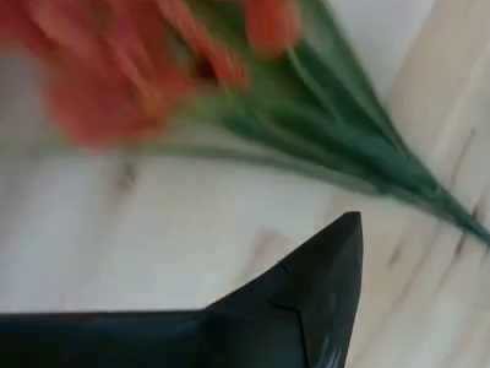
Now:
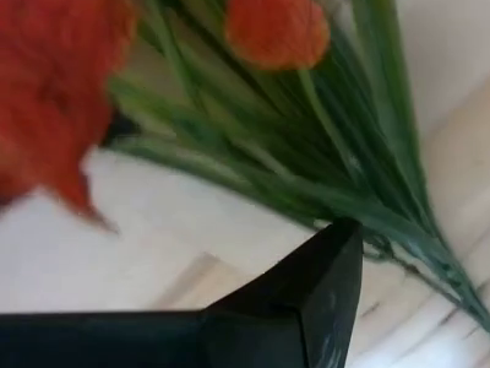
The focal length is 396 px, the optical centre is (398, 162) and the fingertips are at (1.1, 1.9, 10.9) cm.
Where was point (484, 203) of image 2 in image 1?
[446, 139]
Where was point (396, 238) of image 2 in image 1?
[393, 181]
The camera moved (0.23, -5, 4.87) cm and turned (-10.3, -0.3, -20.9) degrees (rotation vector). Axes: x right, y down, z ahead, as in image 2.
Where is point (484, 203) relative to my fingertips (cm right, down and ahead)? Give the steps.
Match in image 1: (446, 139)
Lens distortion: small
Corrected for the turn = (446, 139) rotated by (10.3, 0.3, 20.9) degrees = (467, 87)
Shift in y = 87 − 203 = -116 px
Pixels from centre = 87 − 162 = -75 px
Depth = (focal length × move down − pixels from centre × move ahead) ÷ shift = (396 × (-5) − (-75) × 4.87) ÷ (-116) = (-1980 − (-365.25)) ÷ (-116) = -1614.75 ÷ (-116) = 13.9 cm
Right of the camera = (x − centre x) × depth ÷ focal length = (484 − 398) × 13.9 ÷ 396 = 3.0 cm
Down from the camera = (y − centre y) × depth ÷ focal length = (203 − 162) × 13.9 ÷ 396 = 1.4 cm
Offset = (right, down, depth) − fingertips = (3.0, 1.4, 13.9) − (1.1, 1.9, 10.9) = (1.9, -0.5, 3.0) cm
Would closing now pinch that exact spot? no
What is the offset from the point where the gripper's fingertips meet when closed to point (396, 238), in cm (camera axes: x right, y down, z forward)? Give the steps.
Match in image 1: (393, 181)
Lens distortion: small
Corrected for the turn = (393, 181) rotated by (10.3, 0.3, 20.9) degrees = (401, 108)
Shift in y = 108 − 238 = -130 px
Pixels from centre = 108 − 162 = -54 px
Depth = (focal length × move down − pixels from centre × move ahead) ÷ shift = (396 × (-5) − (-54) × 4.87) ÷ (-130) = (-1980 − (-262.98)) ÷ (-130) = -1717.02 ÷ (-130) = 13.2 cm
Right of the camera = (x − centre x) × depth ÷ focal length = (396 − 398) × 13.2 ÷ 396 = -0.1 cm
Down from the camera = (y − centre y) × depth ÷ focal length = (238 − 162) × 13.2 ÷ 396 = 2.5 cm
Offset = (right, down, depth) − fingertips = (-0.1, 2.5, 13.2) − (1.1, 1.9, 10.9) = (-1.2, 0.6, 2.3) cm
Would closing now pinch that exact spot? no
